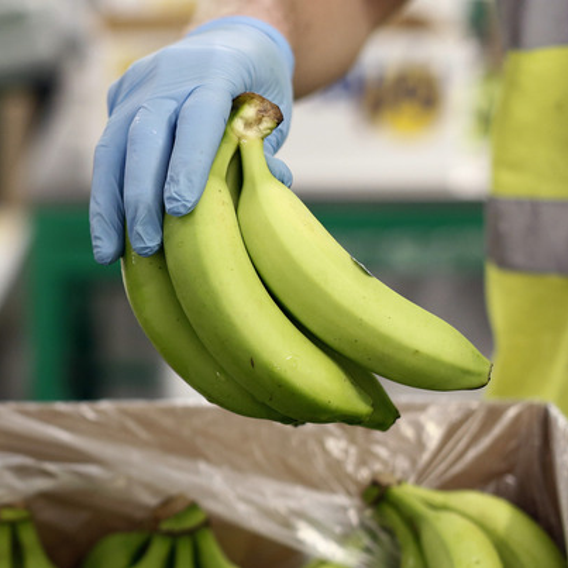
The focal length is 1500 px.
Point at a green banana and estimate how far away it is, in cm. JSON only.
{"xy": [250, 306], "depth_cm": 75.2}
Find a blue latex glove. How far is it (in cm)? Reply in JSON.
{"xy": [179, 127], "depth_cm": 80.7}
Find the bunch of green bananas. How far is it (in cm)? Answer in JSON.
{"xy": [282, 302], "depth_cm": 77.7}
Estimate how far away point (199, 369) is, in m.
0.787
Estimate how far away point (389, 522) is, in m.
0.897
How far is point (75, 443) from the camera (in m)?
0.930
